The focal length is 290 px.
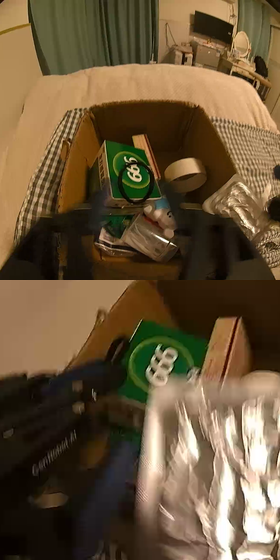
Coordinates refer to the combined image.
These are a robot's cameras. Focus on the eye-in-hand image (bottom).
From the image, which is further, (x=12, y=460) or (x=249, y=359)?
(x=249, y=359)

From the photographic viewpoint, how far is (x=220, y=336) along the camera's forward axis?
0.952ft

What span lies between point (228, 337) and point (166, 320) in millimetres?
100

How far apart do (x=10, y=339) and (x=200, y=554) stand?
0.791m

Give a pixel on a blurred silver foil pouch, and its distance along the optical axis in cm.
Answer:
(225, 487), 10.0 cm

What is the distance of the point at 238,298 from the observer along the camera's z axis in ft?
0.899

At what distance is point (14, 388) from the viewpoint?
0.193 m

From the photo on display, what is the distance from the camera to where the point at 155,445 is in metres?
0.115

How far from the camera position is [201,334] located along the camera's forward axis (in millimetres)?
360

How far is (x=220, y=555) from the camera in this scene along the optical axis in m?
0.093

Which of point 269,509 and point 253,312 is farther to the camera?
point 253,312

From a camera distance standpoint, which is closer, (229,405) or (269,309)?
(229,405)

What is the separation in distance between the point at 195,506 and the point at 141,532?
2.3cm

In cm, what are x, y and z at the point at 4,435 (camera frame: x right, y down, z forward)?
(-7.0, 1.1, 14.0)

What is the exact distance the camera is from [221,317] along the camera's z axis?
0.312 metres

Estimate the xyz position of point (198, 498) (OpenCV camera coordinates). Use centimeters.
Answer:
(2.0, 2.8, 10.2)

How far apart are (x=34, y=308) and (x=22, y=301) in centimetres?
4.1

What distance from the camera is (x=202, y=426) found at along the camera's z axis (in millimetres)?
111
